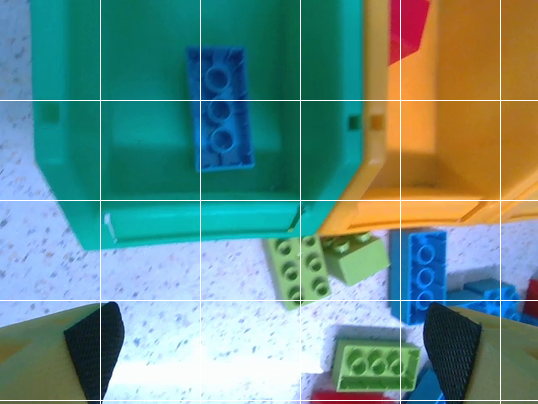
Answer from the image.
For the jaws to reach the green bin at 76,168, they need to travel 2.8 in left, 1.2 in up and 1.6 in forward.
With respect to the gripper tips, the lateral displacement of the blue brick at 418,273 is 3.9 in right.
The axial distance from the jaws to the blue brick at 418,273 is 4.3 in.
